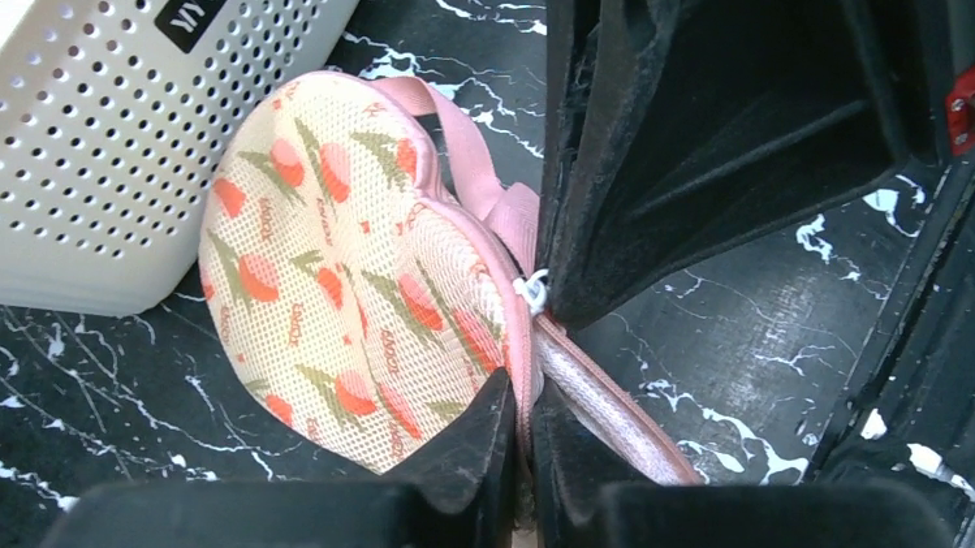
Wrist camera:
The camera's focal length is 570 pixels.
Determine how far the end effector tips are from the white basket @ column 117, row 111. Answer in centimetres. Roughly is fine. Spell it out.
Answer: Twenty-two centimetres
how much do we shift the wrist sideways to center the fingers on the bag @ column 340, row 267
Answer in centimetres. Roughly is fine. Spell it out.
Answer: Eight centimetres to the left
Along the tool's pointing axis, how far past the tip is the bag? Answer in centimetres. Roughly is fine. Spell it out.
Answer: Nine centimetres
